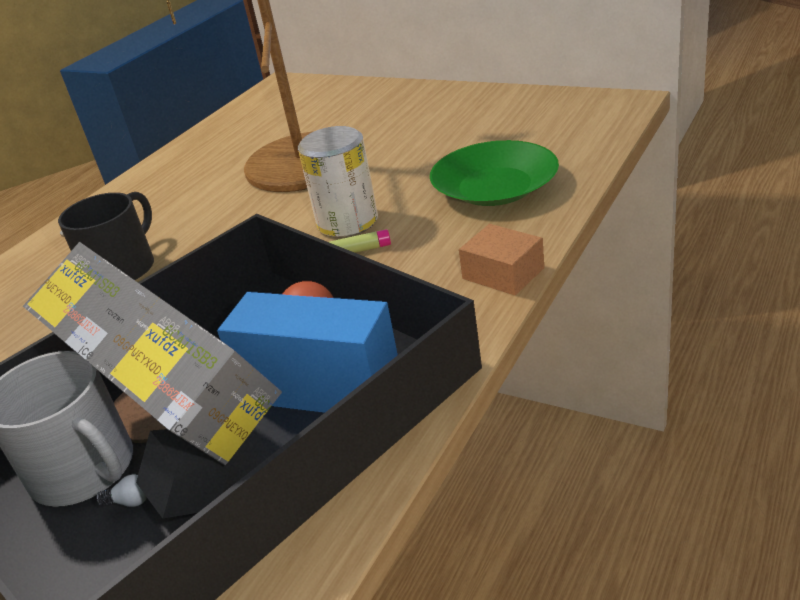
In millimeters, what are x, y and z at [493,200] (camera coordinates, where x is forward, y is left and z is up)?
(939, -105, 112)

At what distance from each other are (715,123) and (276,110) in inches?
65.02

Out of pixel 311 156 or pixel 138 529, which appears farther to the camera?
pixel 311 156

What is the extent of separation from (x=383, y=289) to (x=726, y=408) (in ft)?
3.330

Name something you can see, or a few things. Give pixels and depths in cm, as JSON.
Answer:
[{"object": "mug", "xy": [113, 234], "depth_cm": 92.5}, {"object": "plate", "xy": [494, 171], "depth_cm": 103.8}]

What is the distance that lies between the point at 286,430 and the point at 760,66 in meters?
2.605

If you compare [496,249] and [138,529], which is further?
[496,249]

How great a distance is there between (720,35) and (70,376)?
2.957 meters

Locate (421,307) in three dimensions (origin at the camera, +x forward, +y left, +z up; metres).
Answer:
(0.754, -0.019, -0.007)

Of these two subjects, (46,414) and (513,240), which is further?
(513,240)

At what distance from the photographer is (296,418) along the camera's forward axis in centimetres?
72.3

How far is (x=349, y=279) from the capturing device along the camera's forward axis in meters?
0.817

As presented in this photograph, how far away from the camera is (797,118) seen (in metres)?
2.446

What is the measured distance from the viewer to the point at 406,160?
1.110 m

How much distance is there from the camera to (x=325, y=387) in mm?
703

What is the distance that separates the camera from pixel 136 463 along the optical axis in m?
0.708

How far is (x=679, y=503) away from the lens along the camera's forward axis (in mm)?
1396

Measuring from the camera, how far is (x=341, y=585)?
580 millimetres
